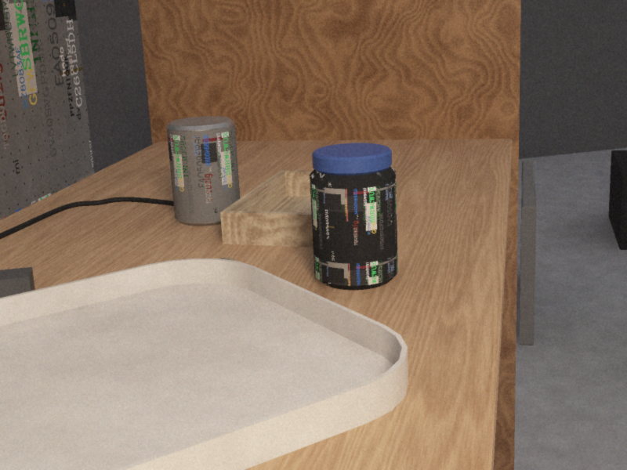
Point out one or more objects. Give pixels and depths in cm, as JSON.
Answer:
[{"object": "can", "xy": [203, 168], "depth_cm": 98.0}]

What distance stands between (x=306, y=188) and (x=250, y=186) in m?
0.113

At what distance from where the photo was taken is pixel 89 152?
1.580 m

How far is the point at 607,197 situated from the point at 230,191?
3175mm

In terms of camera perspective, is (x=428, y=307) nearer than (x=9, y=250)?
Yes

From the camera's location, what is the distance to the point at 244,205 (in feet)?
3.176

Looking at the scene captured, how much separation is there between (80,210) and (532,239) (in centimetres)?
150.6

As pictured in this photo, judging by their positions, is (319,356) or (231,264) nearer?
(319,356)

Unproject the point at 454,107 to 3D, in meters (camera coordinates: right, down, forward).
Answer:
(0.218, -0.196, 1.414)

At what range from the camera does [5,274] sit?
0.798 m

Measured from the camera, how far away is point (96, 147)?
416.5 centimetres

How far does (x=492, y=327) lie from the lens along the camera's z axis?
686 millimetres

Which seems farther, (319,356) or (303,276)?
(303,276)

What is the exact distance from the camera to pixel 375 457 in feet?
1.678

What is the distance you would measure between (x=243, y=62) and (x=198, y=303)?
0.783 metres

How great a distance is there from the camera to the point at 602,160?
4.587 metres

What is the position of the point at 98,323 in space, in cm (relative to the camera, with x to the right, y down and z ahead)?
(-16.9, 6.9, 72.4)

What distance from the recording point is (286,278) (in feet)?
2.681
